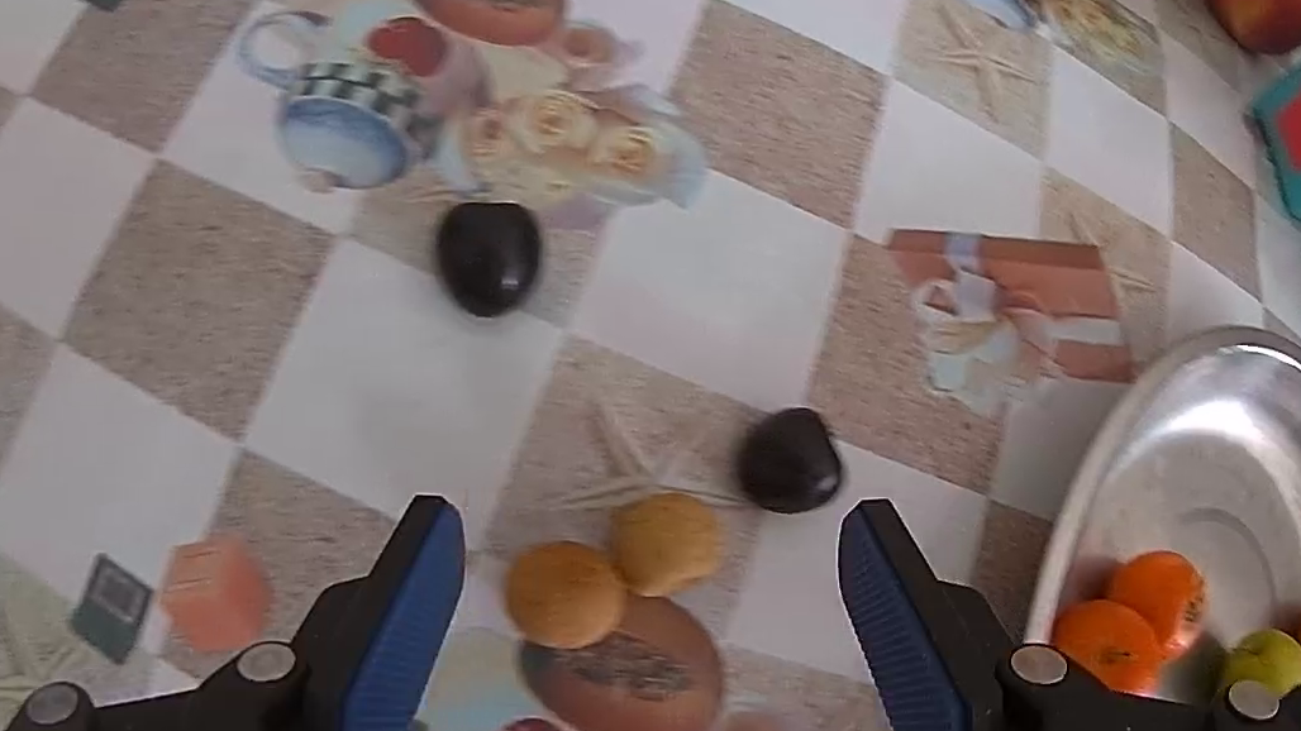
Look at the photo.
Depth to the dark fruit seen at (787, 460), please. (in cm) Maybe 18.4 cm.
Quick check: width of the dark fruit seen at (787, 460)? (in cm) 2.7 cm
